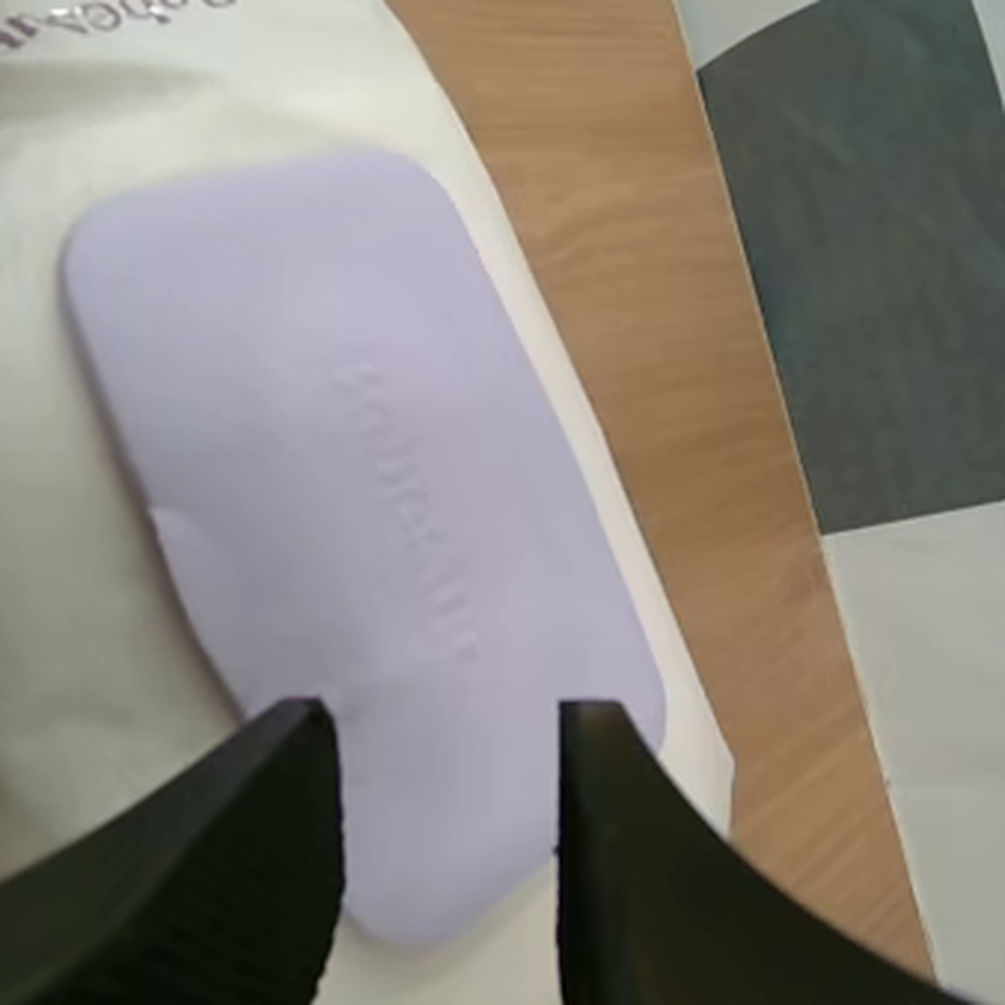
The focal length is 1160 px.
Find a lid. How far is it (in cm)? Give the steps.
Position in the image: (367, 503)
Edges: (236, 173), (519, 882)
Apparent size = sqrt((519 - 236)^2 + (882 - 173)^2) = 763 px
Real size ≈ 11.1 cm
Depth = focal length * real size / apparent size = 1160 * 11.1 / 763 = 16.9 cm
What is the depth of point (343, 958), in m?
0.153
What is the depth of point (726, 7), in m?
0.358
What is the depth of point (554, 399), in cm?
19.2
